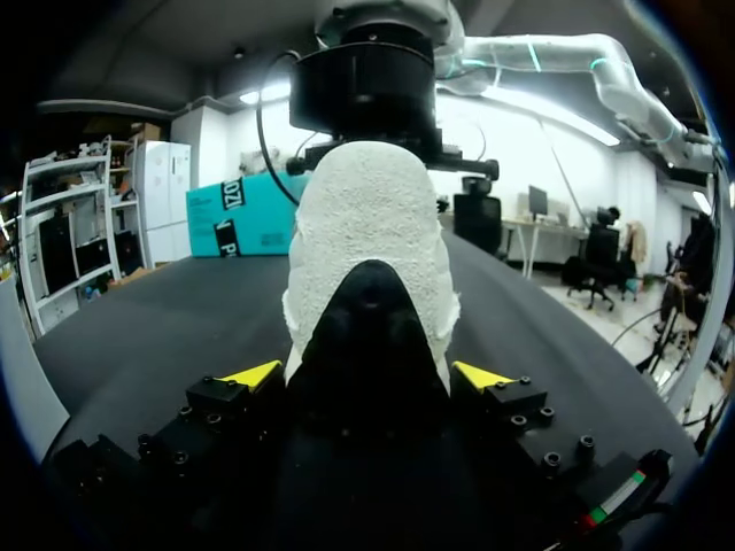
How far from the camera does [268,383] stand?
0.085 m

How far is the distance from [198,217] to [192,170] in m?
3.121

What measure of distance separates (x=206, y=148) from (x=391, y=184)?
3754 millimetres

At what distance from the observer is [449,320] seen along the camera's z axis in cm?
9.2

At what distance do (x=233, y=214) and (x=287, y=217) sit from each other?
0.123 meters

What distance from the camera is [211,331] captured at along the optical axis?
174mm

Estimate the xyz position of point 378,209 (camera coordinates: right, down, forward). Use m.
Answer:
(0.004, -0.026, 0.085)

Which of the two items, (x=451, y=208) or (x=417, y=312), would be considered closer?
(x=417, y=312)

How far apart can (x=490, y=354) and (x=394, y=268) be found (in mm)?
114

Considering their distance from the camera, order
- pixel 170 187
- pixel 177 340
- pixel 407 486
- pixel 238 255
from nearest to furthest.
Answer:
pixel 407 486
pixel 177 340
pixel 238 255
pixel 170 187

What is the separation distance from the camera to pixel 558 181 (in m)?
2.619

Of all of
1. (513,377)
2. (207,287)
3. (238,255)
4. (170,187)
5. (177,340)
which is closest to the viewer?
(513,377)

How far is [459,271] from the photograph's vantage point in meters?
0.339

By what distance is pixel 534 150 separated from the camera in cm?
254.5

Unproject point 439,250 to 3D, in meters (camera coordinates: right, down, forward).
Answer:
(0.027, -0.012, 0.089)

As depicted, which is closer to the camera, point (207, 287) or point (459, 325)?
point (459, 325)

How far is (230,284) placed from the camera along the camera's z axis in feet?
0.946

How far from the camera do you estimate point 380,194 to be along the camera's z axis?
8.5 centimetres

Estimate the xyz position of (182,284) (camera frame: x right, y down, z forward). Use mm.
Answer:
(-283, 3, 290)

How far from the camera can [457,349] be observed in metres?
0.157

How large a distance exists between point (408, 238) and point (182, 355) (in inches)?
7.00

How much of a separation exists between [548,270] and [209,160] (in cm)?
525.2

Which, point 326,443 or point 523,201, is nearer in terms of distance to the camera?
point 326,443
